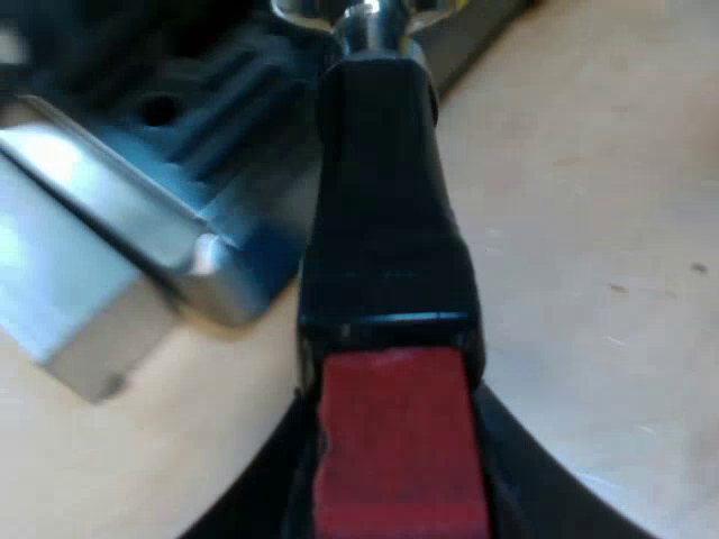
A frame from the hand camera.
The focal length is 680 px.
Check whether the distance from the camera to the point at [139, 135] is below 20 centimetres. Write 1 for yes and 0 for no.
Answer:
0
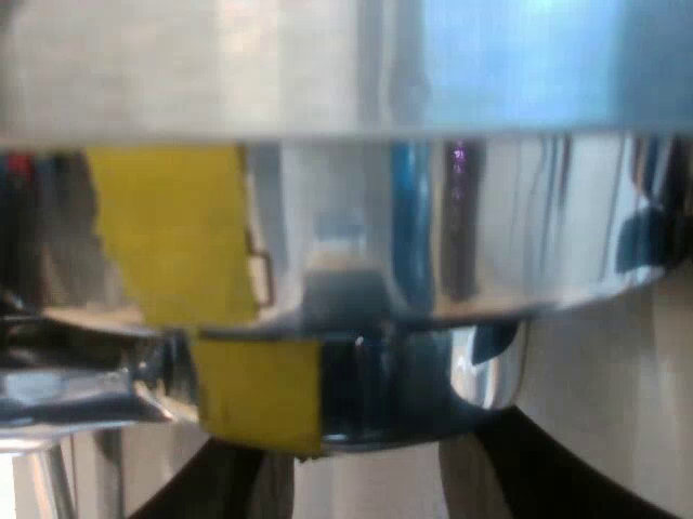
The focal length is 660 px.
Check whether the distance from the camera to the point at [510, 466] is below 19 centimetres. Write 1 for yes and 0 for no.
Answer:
1
